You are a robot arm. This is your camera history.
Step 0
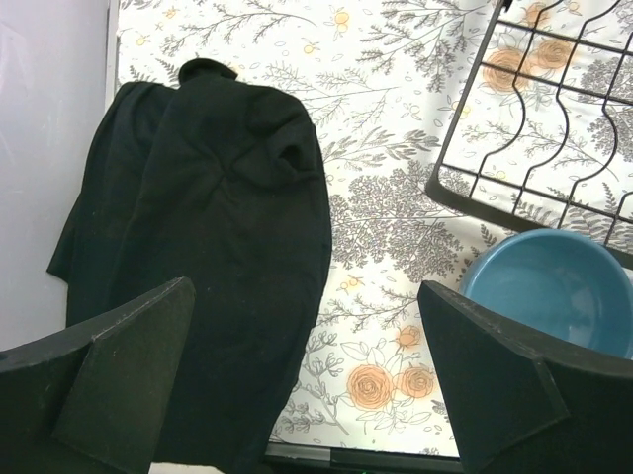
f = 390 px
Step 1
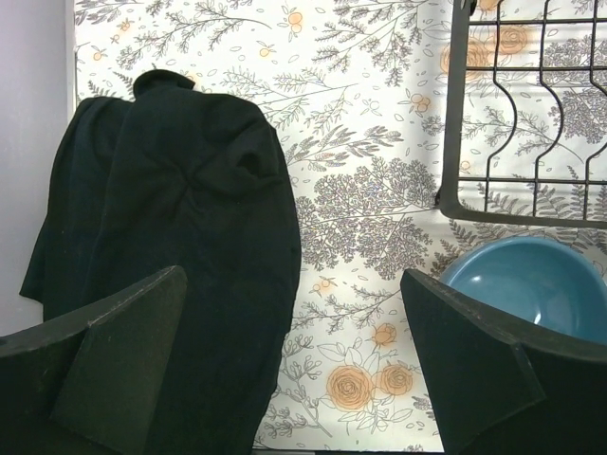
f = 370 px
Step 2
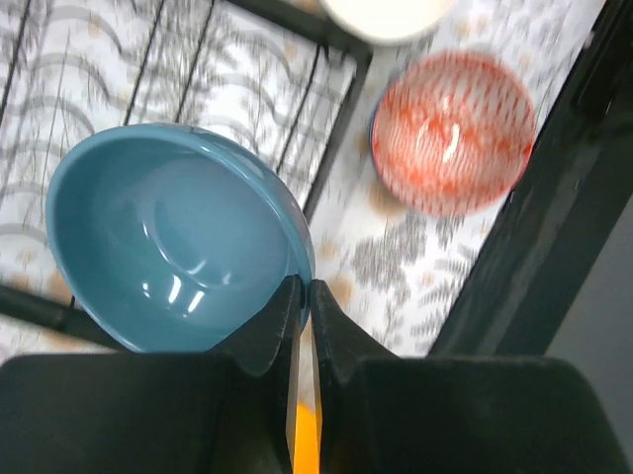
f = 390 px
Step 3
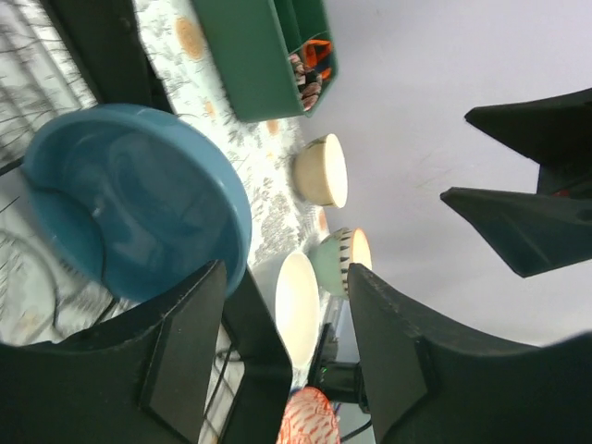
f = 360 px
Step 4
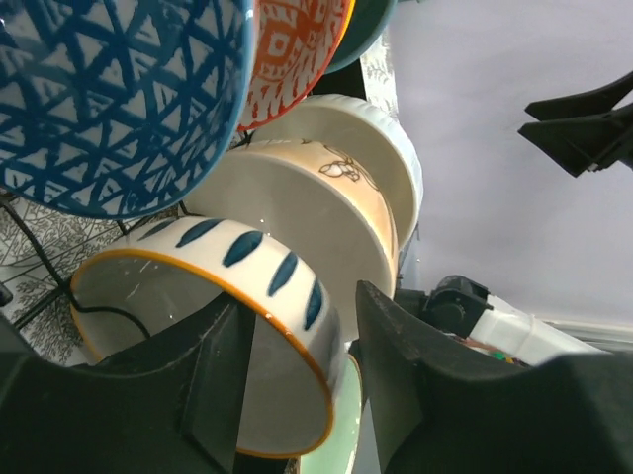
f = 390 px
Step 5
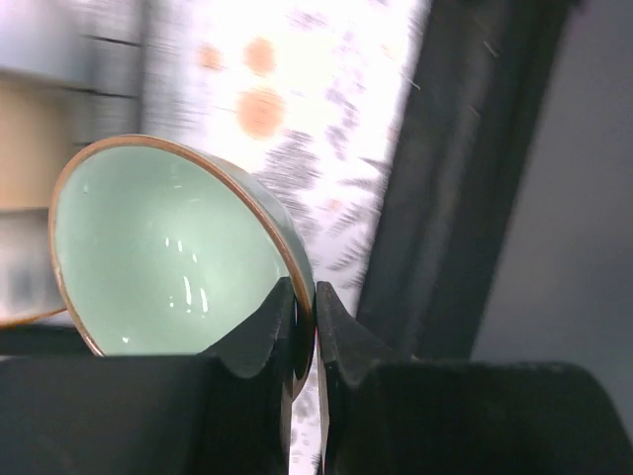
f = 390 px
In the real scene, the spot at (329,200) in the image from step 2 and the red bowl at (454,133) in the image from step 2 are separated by 12.2 centimetres, point to point.
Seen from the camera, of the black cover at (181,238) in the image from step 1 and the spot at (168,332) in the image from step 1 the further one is the black cover at (181,238) in the image from step 1.
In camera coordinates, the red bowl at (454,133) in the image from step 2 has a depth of 33.2 centimetres.
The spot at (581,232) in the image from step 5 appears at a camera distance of 35.2 centimetres.
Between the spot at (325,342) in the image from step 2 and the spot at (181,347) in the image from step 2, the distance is 10.7 centimetres.
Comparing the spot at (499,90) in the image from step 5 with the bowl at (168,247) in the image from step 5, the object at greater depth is the spot at (499,90) in the image from step 5.
